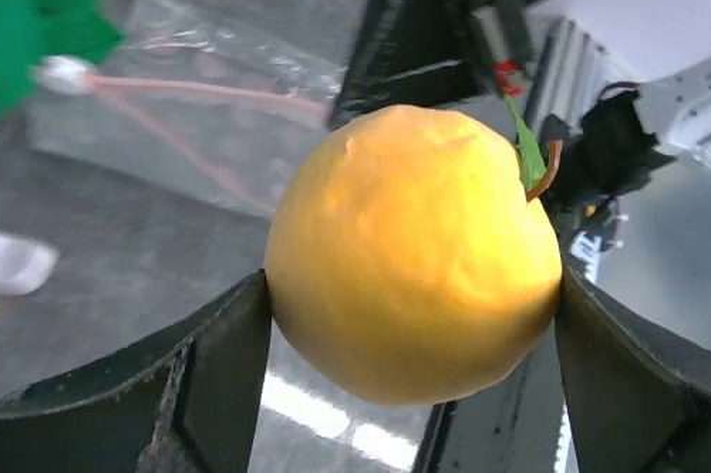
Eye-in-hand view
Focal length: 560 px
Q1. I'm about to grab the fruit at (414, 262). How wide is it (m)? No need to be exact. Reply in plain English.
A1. In reality, the fruit at (414, 262) is 0.07 m wide.

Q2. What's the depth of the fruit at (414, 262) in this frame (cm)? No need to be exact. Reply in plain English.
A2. The fruit at (414, 262) appears at a camera distance of 12 cm.

